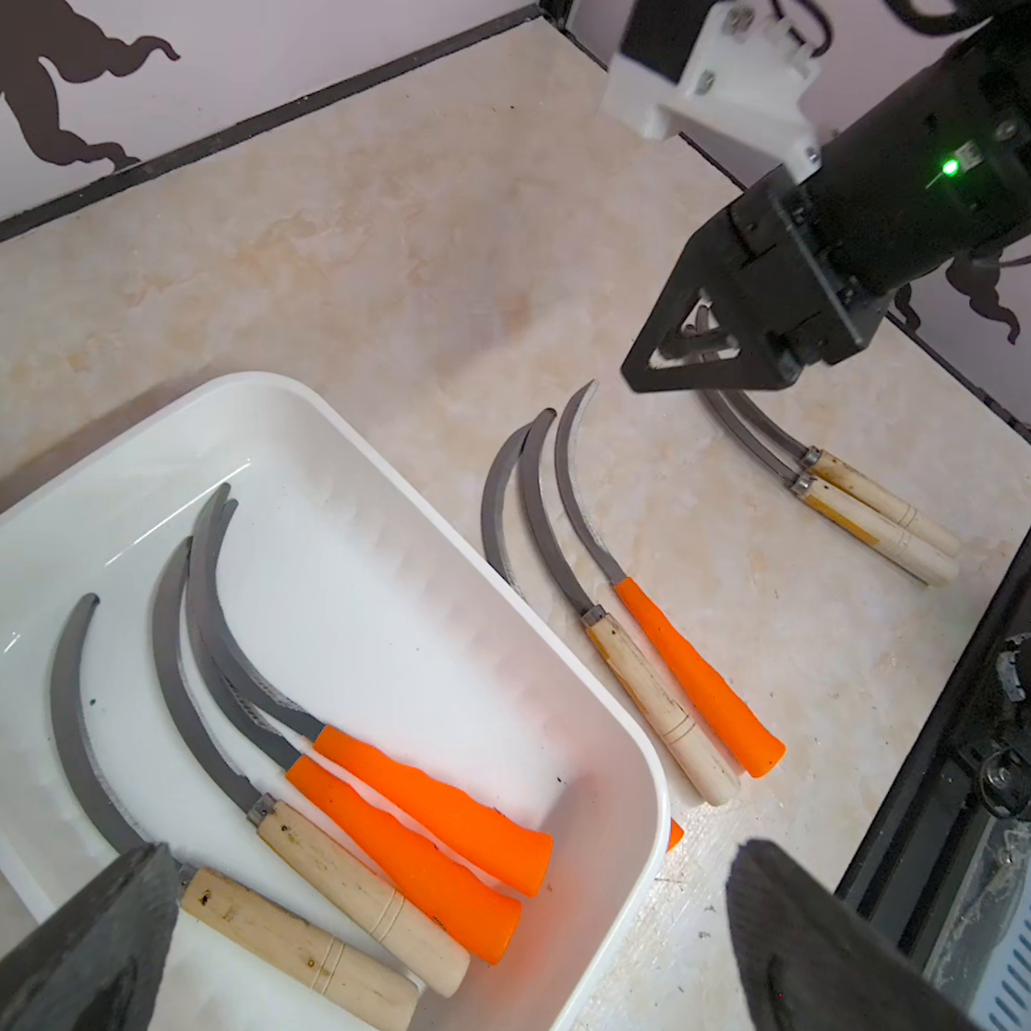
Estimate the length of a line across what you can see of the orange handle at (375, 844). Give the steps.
Real size ≈ 13.2 cm
Endpoints: (302, 794), (510, 937)
Apparent size = sqrt((510 - 302)^2 + (937 - 794)^2) = 252 px
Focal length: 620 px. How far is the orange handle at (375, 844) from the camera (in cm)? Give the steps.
Distance = focal length * real size / apparent size = 620 * 13.2 / 252 = 32.5 cm
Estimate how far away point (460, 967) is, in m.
0.319
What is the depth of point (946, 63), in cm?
19.0
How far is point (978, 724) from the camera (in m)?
0.446
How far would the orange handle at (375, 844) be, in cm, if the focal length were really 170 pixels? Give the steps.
Distance = focal length * real size / apparent size = 170 * 13.2 / 252 = 8.9 cm
